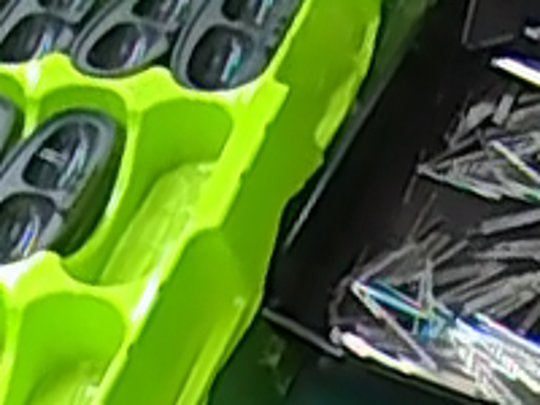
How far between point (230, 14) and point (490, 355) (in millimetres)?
125

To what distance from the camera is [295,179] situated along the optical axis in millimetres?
426

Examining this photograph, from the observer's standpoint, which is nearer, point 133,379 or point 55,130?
point 133,379

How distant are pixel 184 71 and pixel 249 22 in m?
0.030

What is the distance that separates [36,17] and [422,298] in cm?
14.7

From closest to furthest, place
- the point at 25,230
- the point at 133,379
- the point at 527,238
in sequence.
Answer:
the point at 133,379, the point at 25,230, the point at 527,238

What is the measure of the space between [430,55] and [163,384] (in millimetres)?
192

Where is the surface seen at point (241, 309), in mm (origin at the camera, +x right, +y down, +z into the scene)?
(-7, 27, 392)

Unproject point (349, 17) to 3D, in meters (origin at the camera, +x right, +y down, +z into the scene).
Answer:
(0.024, -0.056, 0.467)

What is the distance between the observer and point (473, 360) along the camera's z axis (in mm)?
417

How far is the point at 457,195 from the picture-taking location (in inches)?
18.45

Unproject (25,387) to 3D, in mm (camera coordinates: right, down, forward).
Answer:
(-59, 44, 376)

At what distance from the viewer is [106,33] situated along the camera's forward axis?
1.525ft

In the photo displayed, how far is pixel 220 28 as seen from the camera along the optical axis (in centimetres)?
45.0

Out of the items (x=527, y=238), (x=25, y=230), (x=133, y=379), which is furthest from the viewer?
(x=527, y=238)

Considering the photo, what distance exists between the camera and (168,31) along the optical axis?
0.456 m

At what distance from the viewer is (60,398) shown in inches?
14.89

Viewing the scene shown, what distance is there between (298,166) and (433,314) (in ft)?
0.182

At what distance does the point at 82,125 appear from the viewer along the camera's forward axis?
16.98 inches

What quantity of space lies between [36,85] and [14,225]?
1.98 inches

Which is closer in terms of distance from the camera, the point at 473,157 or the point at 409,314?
the point at 409,314

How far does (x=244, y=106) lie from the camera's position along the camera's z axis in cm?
41.9

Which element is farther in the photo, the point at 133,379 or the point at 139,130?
the point at 139,130
